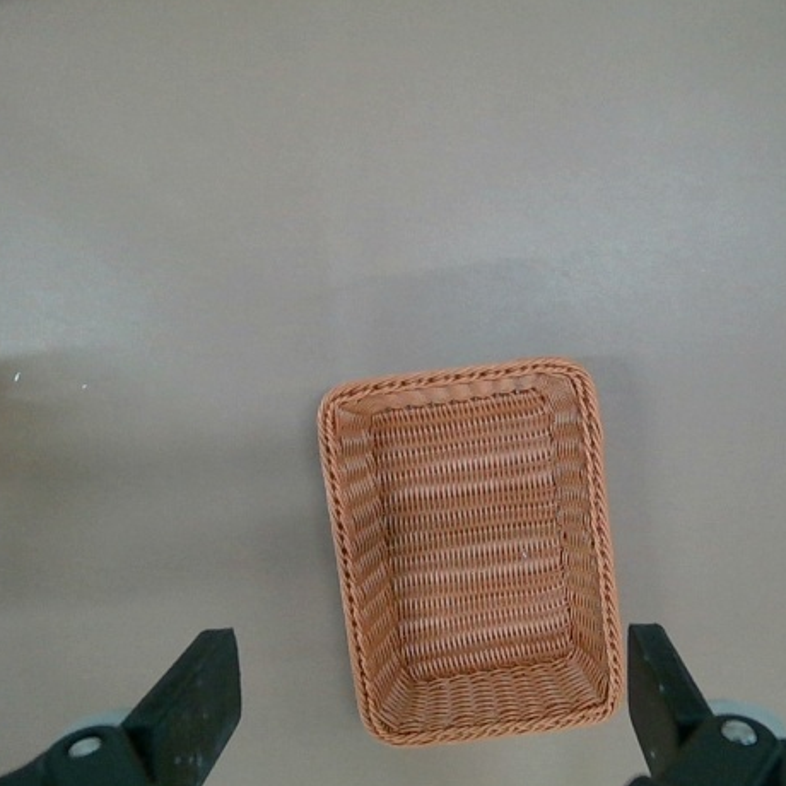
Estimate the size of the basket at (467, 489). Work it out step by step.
Real size ≈ 33.6 cm
Edge pixels: (452, 369), (497, 733)
Size in pixels = √((497 - 452)² + (733 - 369)²) = 367 px
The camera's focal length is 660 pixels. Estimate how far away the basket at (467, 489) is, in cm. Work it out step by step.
Depth = focal length · real size / size in pixels = 660 · 33.6 / 367 = 60.4 cm
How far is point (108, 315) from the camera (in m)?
0.632
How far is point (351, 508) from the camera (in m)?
0.602
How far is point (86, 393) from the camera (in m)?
0.639
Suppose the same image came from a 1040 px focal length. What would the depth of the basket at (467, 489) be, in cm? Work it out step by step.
Depth = focal length · real size / size in pixels = 1040 · 33.6 / 367 = 95.2 cm
